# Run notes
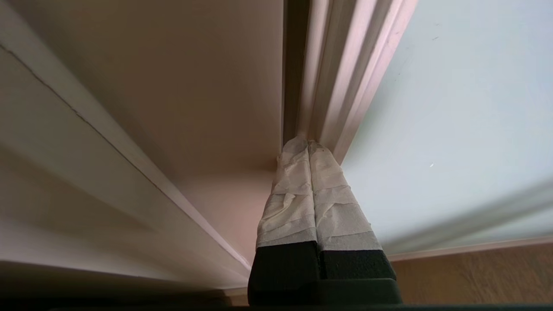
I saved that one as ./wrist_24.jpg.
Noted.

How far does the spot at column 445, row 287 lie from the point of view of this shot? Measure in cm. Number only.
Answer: 76
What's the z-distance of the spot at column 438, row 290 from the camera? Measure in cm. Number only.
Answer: 76
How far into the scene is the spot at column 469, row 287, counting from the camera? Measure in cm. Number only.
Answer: 76
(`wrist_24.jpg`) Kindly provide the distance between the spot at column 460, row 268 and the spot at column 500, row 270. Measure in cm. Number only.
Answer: 11
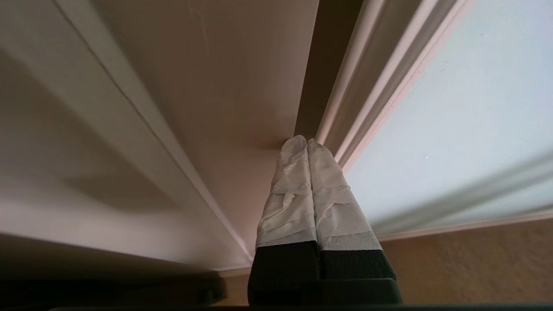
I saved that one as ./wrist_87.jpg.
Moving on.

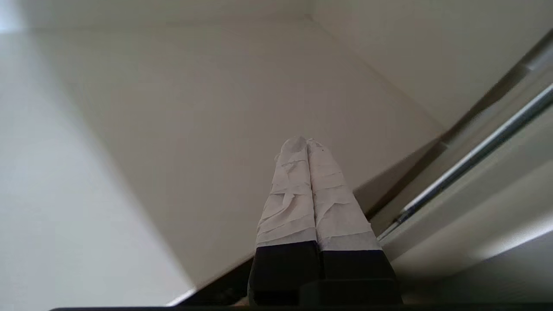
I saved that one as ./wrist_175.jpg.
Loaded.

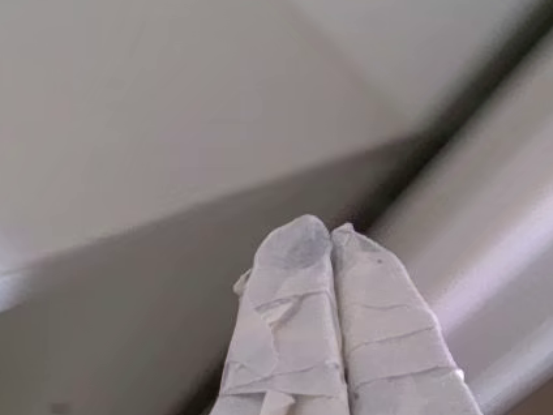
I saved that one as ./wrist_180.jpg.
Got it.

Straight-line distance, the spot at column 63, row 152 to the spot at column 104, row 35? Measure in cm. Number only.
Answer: 7
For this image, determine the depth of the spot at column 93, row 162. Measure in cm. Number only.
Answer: 27
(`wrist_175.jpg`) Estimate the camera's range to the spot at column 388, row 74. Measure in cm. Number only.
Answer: 64
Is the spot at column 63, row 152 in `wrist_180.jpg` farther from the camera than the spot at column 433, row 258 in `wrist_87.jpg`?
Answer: No.
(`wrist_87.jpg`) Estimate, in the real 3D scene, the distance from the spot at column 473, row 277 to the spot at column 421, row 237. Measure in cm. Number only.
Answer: 18
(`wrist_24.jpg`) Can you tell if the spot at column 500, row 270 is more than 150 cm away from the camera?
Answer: No.
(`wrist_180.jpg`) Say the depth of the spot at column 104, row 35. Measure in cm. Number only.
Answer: 32
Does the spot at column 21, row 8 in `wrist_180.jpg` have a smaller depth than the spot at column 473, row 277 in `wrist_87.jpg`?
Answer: Yes.
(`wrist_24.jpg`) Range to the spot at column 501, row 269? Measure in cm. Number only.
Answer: 78
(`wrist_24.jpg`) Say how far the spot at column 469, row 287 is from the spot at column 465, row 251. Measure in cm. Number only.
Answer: 10
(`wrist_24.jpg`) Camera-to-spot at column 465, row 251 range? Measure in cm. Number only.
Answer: 79
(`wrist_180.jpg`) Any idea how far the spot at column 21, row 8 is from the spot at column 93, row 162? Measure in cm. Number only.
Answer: 7
